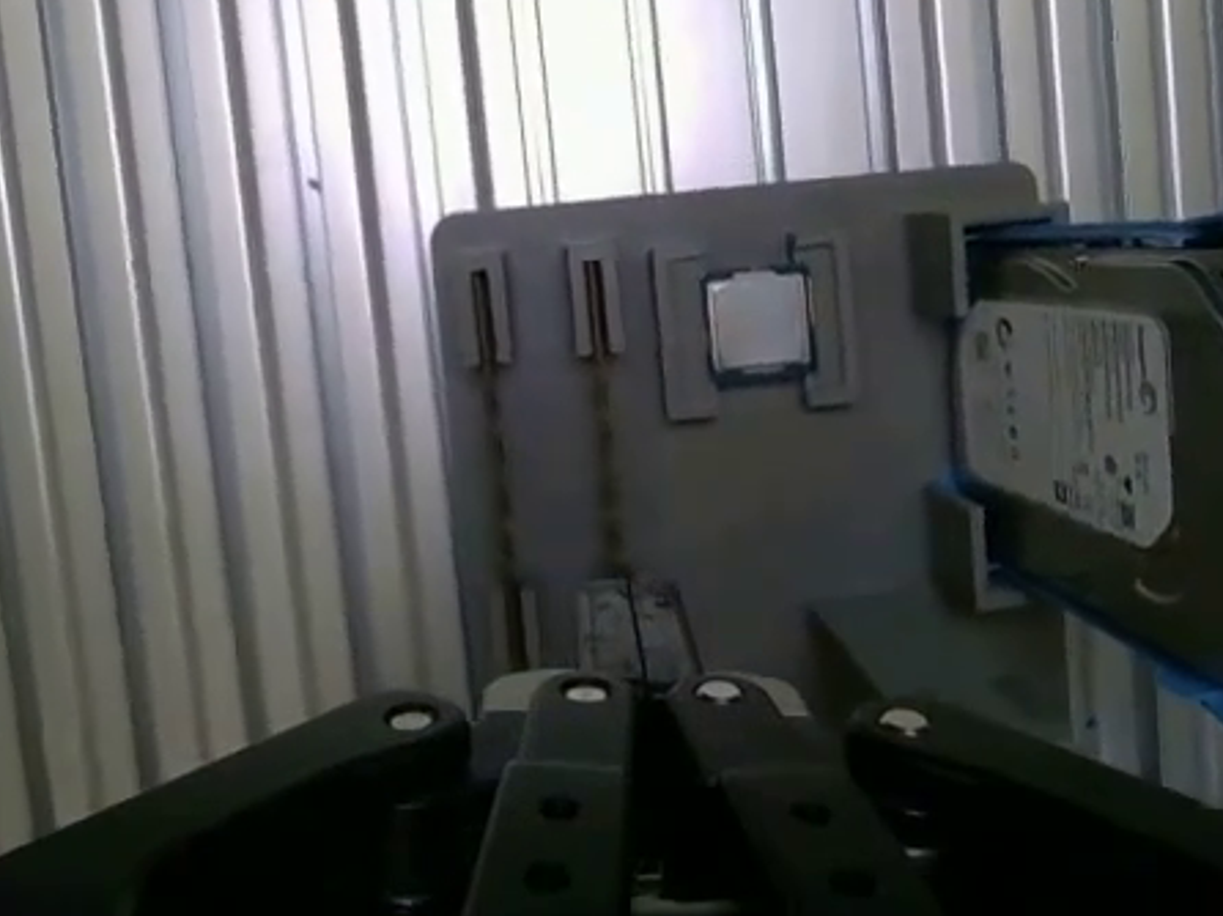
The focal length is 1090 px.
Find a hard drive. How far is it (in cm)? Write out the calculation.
Location: (1155, 489)
Endpoints: (1146, 244), (1151, 652)
Size in the image = √((1151 - 1146)² + (652 - 244)²) = 408 px
Actual size ≈ 10.1 cm
Depth = focal length · actual size / size in the image = 1090 · 10.1 / 408 = 27.0 cm
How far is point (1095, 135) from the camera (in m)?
0.373
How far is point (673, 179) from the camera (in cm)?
36.9
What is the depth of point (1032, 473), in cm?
31.6
